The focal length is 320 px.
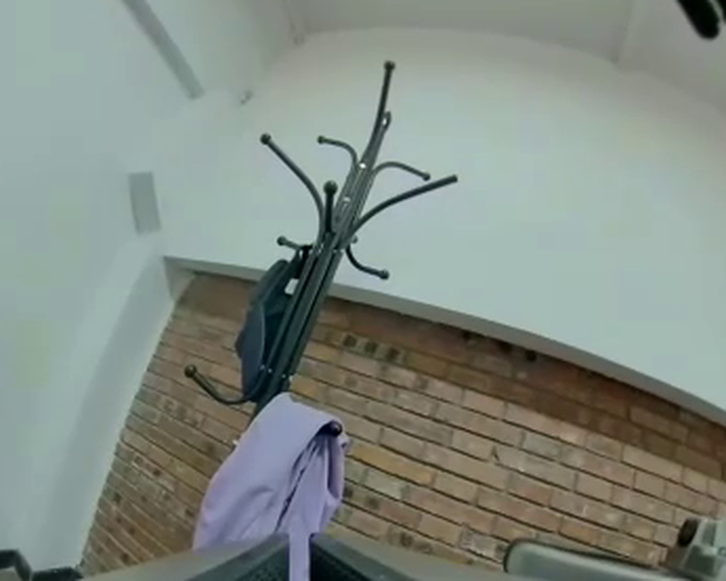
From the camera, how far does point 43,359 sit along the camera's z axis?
68.9cm

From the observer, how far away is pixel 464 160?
1.05 meters

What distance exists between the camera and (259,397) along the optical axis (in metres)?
0.46

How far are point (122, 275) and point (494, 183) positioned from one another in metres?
1.26

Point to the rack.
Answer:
(338, 208)

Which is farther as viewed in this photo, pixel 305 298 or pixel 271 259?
pixel 271 259

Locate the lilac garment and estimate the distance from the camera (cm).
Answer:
(275,481), 32.1 cm

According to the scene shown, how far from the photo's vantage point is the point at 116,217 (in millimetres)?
953

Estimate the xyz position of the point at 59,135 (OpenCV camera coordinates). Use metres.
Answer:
(-0.874, -0.565, 0.714)

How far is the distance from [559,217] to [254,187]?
97.2 centimetres

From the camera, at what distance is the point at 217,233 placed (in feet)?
3.43

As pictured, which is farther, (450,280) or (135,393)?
(135,393)

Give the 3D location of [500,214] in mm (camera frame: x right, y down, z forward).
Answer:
(389, -223, 930)

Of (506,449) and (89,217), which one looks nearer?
(506,449)

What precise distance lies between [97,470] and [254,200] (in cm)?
116.0

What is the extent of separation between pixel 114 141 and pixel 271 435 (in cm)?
117.2

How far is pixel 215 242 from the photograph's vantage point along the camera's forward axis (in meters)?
1.02

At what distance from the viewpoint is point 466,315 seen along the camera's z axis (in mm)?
802

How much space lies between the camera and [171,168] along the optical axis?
42.01 inches
